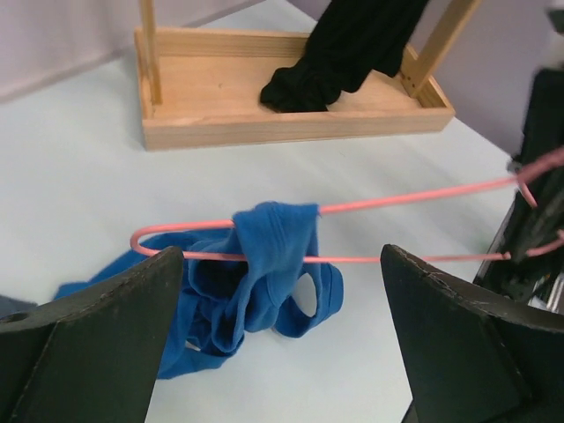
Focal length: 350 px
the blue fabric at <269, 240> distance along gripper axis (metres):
0.04
